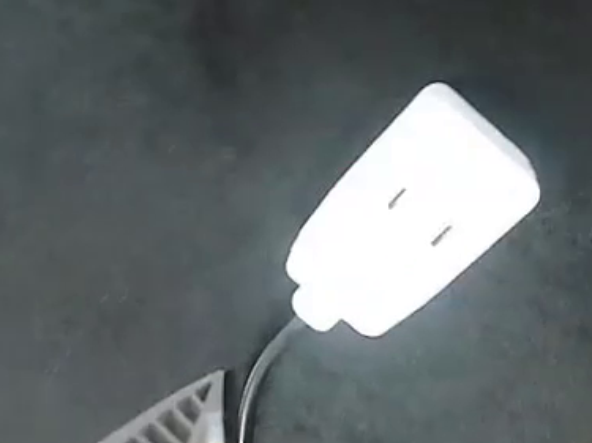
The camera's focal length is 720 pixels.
Q1. how long the white outlet socket is?
Options: 6.0 cm | 8.5 cm | 12.0 cm | 17.1 cm
A1. 6.0 cm

Q2. i wonder if the white outlet socket is wider than 5 cm
Options: Yes | No
A2. No

Q3. How far from the camera would you say the white outlet socket is?
Options: 31.8 cm | 14.6 cm | 6.7 cm
A3. 14.6 cm

